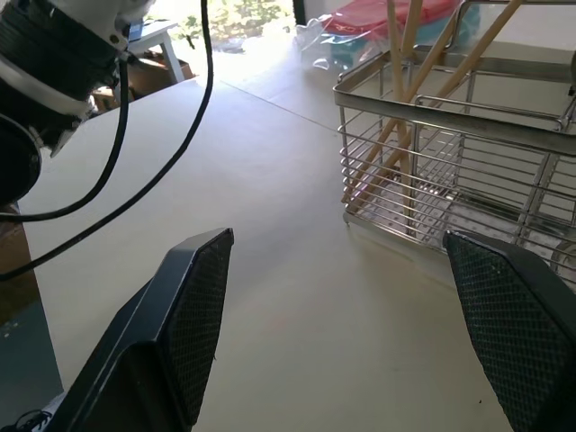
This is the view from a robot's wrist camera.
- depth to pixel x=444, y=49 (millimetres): 242
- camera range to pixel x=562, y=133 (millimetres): 171
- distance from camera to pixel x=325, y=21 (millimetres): 624
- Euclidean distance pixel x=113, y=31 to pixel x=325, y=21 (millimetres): 508
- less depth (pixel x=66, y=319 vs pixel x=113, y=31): pixel x=113, y=31
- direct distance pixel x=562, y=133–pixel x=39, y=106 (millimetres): 285
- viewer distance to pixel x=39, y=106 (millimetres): 208
